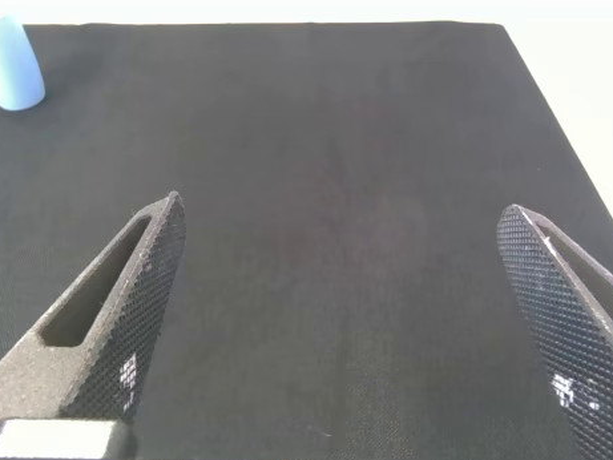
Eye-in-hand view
<question>Looking at this photo, what's the depth of the surface at [611, 184]? Reply in plain English.</question>
<answer>The range from the camera to the surface at [611, 184] is 0.402 m.</answer>
<question>How much distance separates the camera from the surface at [572, 360]? Reply in plain English.</question>
<answer>The distance from the camera to the surface at [572, 360] is 0.087 m.</answer>
<question>camera to the surface at [559, 290] distance pls
Reply in plain English.</question>
<answer>Looking through the camera, the surface at [559, 290] is about 0.093 m away.</answer>
<question>From the camera, how far is the surface at [12, 204]? Reply in plain English.</question>
<answer>Seen from the camera, the surface at [12, 204] lies at a depth of 0.398 m.</answer>
<question>Judge whether the surface at [32, 118] lies more than 0.8 m away from the camera. Write 1 for yes and 0 for no.</question>
<answer>0</answer>
